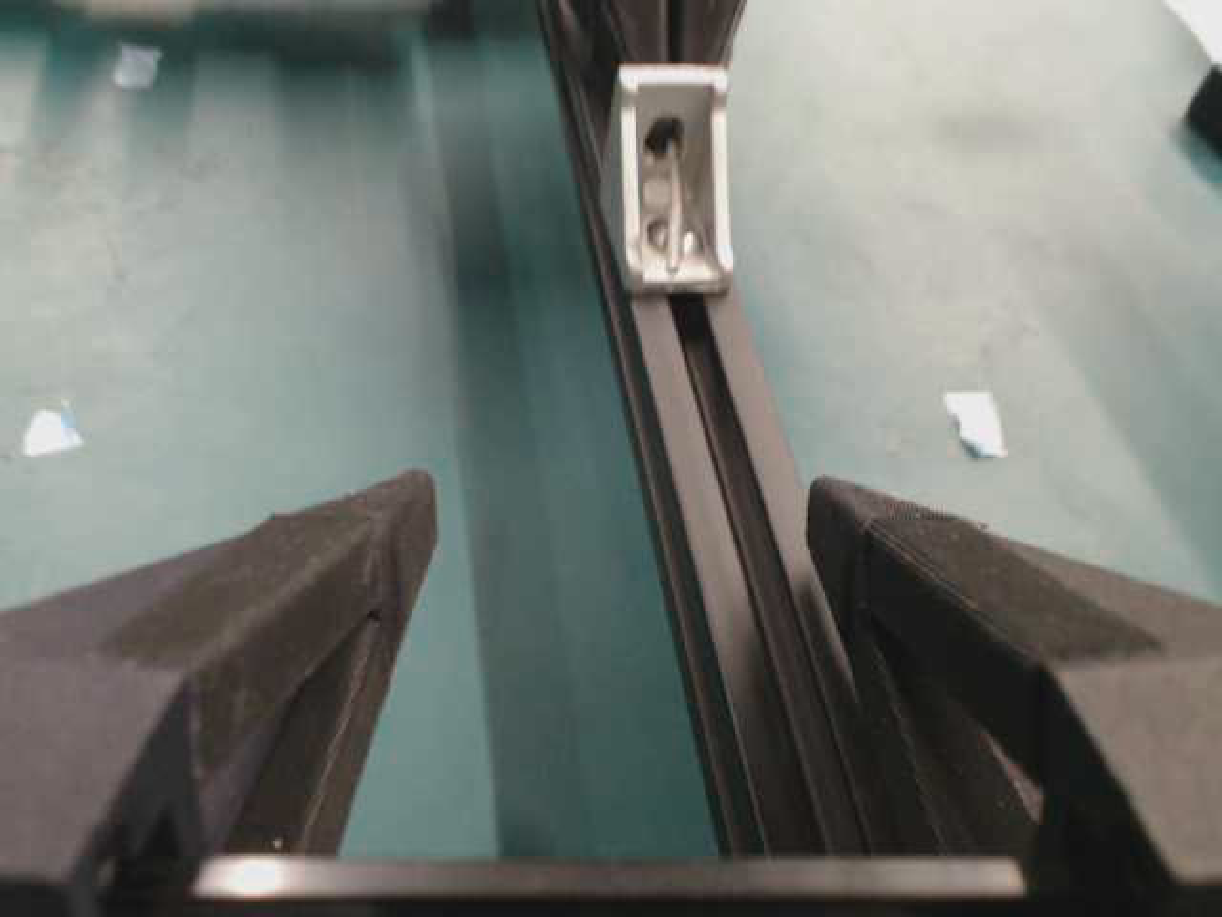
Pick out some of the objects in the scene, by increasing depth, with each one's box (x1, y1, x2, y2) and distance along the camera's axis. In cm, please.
1. white paper scrap: [23, 405, 84, 457]; 22.0 cm
2. white paper scrap: [943, 392, 1008, 458]; 25.2 cm
3. white paper scrap: [113, 44, 162, 90]; 30.3 cm

